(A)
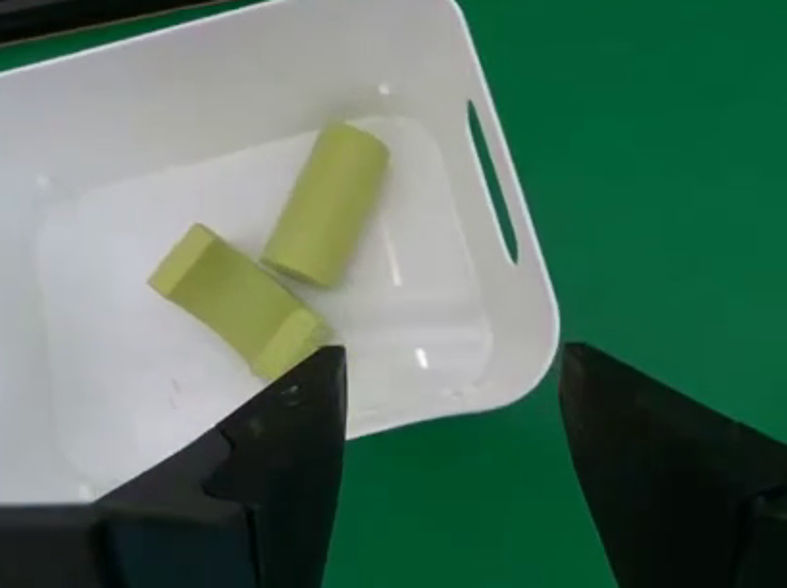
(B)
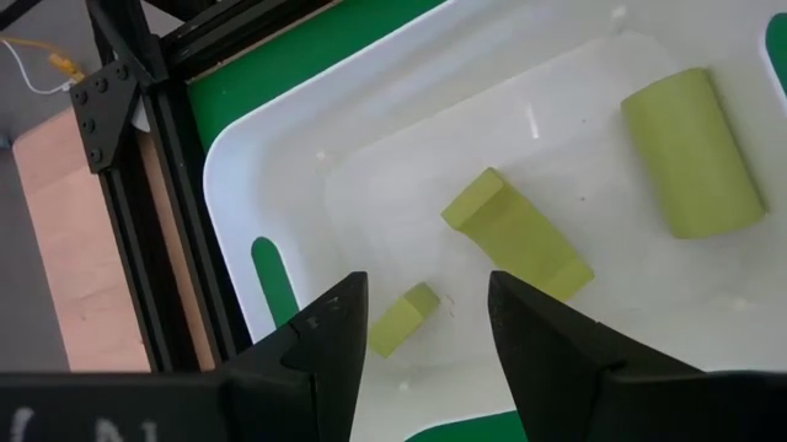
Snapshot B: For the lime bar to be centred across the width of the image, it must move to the left.
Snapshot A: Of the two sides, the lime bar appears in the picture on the left.
